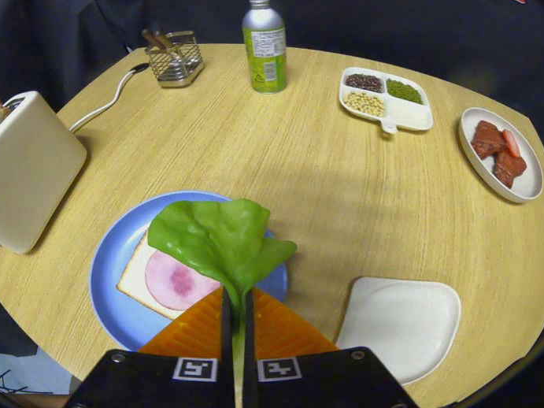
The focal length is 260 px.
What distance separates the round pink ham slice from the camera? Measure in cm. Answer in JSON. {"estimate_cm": 20.7}
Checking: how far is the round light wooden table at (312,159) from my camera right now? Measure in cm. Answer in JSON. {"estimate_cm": 32.5}
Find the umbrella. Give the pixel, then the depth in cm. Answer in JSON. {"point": null, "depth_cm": null}
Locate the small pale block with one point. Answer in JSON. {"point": null}
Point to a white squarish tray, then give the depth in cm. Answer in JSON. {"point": [402, 321], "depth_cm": 20.9}
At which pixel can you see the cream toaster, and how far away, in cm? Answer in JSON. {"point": [20, 172], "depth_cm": 20.9}
